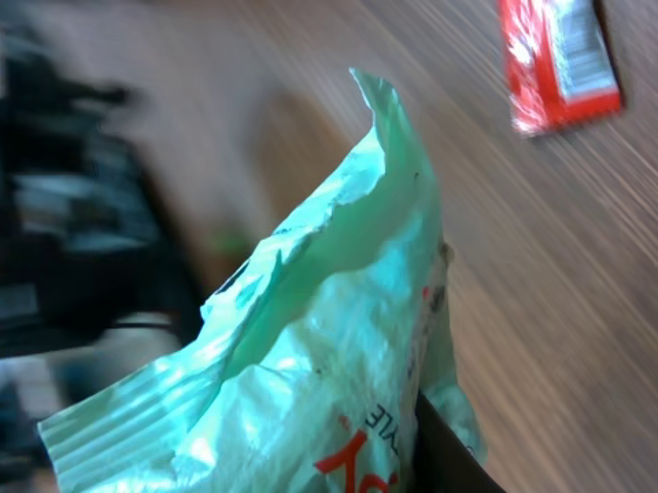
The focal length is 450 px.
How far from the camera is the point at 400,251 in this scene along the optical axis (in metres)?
0.087

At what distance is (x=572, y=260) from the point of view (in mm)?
161

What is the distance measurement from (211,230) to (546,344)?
0.900ft

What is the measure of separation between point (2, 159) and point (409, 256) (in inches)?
9.95

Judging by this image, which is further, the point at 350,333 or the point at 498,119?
the point at 498,119

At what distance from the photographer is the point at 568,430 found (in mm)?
175

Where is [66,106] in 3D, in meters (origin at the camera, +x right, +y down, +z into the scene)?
(-0.152, -0.082, 0.264)

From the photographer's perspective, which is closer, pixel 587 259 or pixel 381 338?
pixel 381 338

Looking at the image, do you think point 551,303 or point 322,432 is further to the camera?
point 551,303

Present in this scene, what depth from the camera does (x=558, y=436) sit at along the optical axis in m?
0.179

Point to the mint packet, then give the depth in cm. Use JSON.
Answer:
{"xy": [315, 341], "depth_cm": 7.3}

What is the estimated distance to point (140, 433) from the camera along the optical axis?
72 mm

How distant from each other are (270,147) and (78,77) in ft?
1.296

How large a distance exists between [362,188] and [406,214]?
0.42 inches

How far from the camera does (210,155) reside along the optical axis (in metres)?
0.348

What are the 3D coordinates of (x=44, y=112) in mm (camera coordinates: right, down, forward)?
(-161, -76, 259)

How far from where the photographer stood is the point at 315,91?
24.5 centimetres

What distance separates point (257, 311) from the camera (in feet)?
0.259
